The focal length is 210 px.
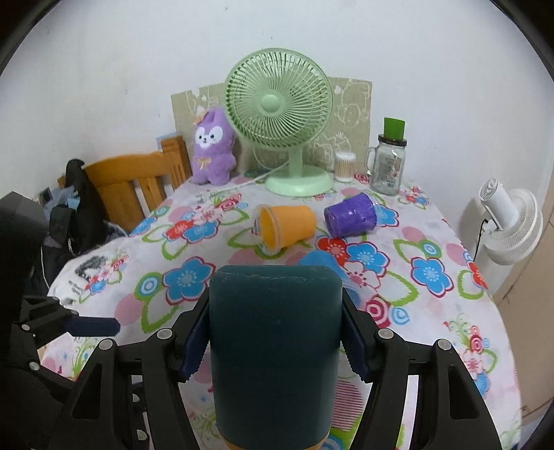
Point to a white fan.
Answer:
(512, 225)

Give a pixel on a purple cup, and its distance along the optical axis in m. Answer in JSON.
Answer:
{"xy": [351, 214], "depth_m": 0.316}

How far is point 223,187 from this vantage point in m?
0.55

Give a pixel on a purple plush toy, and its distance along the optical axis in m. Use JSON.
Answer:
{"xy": [211, 145], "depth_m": 0.512}

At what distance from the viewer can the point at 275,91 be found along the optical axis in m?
0.31

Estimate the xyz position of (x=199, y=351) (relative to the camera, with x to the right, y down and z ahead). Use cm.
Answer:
(-3.2, 4.9, 7.7)

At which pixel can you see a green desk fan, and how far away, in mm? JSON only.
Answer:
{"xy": [280, 121], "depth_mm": 350}

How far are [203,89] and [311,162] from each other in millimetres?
399

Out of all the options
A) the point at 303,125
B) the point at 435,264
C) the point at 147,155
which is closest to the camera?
the point at 435,264

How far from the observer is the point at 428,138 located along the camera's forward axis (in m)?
0.47

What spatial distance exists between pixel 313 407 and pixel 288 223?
0.25 meters

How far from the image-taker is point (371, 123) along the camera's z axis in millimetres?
493

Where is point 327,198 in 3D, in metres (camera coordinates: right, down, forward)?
(0.117, -0.084, 0.461)

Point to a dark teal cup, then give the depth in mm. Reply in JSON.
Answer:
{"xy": [275, 349], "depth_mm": 77}

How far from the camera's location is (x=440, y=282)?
0.805ft

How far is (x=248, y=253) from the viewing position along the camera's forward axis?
13.12 inches

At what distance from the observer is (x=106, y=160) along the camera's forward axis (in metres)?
0.63

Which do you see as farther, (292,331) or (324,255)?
(324,255)

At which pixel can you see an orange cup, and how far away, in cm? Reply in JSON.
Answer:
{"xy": [285, 225], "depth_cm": 29.5}

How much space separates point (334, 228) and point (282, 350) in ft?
0.90

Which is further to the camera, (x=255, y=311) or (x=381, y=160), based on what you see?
(x=381, y=160)

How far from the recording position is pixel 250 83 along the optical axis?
12.46 inches

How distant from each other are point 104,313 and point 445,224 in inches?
26.39
